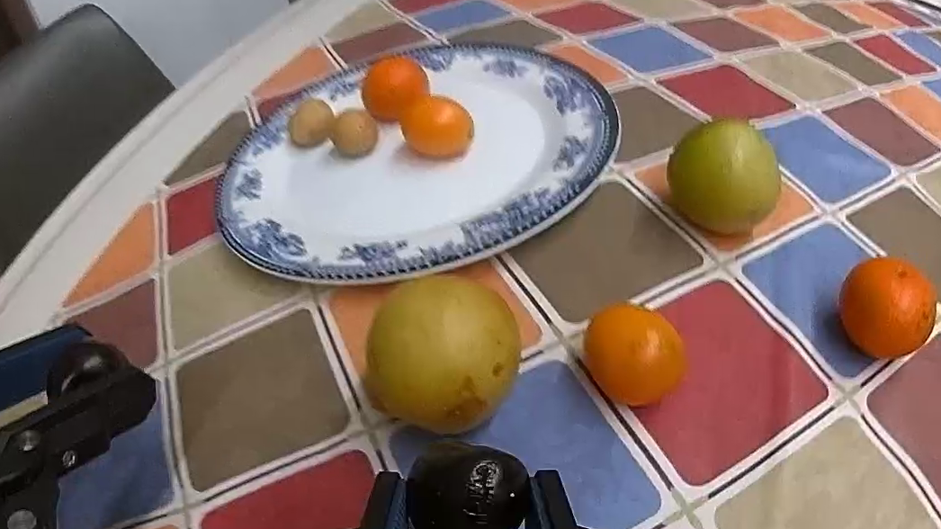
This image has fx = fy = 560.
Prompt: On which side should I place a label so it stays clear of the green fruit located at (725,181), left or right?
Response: left

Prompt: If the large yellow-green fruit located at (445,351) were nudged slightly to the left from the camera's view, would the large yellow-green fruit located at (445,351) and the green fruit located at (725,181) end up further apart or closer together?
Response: further apart

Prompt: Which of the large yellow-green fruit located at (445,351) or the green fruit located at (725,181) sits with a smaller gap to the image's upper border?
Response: the green fruit

